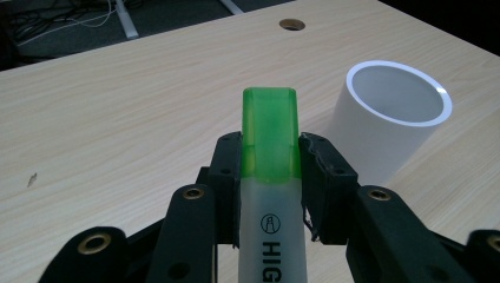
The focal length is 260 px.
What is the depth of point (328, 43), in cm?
45.2
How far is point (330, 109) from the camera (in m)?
0.339
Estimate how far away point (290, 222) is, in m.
0.090
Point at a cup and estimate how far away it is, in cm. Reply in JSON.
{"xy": [385, 118], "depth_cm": 19.4}
